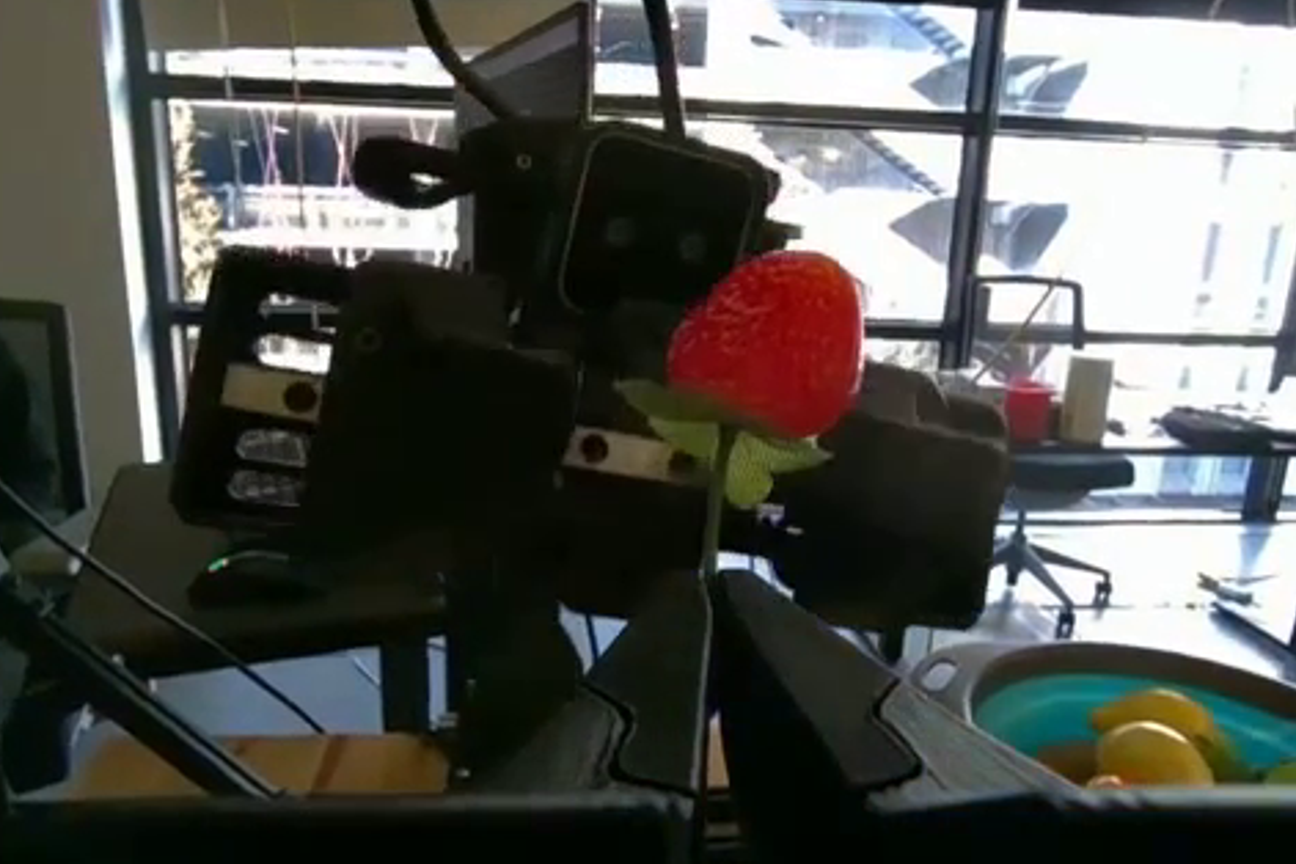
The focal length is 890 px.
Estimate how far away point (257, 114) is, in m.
3.239
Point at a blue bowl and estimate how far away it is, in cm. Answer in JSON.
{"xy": [1033, 714], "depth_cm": 45.0}
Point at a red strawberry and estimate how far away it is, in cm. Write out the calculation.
Pixel: (769, 342)
Edge pixels: (742, 410), (816, 254)
Size in pixels = √((816 - 742)² + (410 - 254)²) = 173 px
True size ≈ 2.1 cm
Distance from the camera = focal length × true size / size in pixels = 890 × 2.1 / 173 = 10.8 cm
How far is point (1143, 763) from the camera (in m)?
0.381
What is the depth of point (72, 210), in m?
2.998
